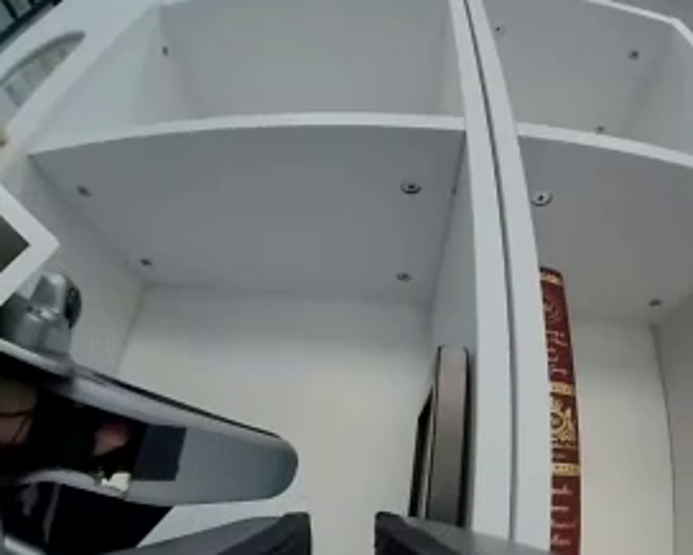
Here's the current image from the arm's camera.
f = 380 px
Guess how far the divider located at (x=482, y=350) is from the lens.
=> Around 0.168 metres
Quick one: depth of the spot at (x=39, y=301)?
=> Around 0.125 metres
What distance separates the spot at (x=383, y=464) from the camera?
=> Around 0.360 metres
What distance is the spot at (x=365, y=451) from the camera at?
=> Around 0.369 metres
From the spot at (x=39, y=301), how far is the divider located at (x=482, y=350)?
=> Around 0.187 metres
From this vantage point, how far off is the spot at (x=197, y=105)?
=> Around 0.602 metres
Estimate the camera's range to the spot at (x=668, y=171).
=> Around 0.234 metres
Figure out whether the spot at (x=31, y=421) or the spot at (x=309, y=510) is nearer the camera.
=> The spot at (x=31, y=421)
